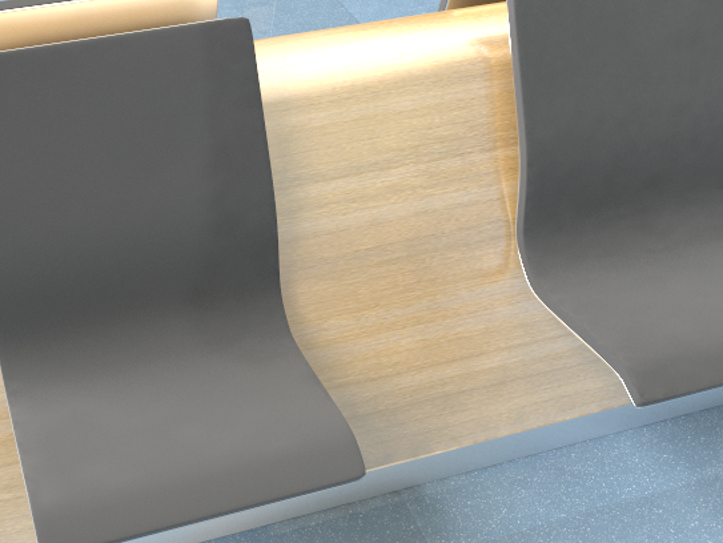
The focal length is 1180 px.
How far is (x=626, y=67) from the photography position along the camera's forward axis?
2.16 m

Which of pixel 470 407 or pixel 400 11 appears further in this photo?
pixel 400 11

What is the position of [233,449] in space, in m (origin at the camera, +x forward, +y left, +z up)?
(1.78, 0.19, -0.27)

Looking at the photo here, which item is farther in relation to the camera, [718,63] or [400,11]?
[400,11]

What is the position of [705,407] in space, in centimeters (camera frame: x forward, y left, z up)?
(250, -70, -28)

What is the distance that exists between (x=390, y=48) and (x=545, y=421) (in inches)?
31.8

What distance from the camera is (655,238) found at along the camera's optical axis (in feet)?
7.53

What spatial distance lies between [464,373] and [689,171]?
573 mm

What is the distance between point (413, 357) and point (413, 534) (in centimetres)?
32

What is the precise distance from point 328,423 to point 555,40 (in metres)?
0.80

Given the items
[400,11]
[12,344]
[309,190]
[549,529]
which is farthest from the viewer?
[400,11]

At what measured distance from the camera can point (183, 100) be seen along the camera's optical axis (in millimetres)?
1884

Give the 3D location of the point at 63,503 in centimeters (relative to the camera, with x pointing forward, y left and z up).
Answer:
(168, 43, -33)

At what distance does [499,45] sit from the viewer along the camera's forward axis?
2.14 m

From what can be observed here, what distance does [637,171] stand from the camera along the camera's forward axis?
2.23 metres

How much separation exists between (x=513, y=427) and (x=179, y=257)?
0.79 metres

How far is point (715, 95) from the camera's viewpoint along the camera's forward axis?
2240 millimetres

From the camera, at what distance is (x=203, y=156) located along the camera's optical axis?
6.28ft

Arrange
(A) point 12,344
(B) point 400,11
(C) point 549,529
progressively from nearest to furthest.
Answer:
(A) point 12,344
(C) point 549,529
(B) point 400,11

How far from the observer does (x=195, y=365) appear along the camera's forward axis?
1.98 metres

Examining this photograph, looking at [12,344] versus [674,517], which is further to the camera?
[674,517]

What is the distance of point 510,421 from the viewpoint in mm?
2341

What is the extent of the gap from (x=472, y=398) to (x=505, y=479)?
172mm
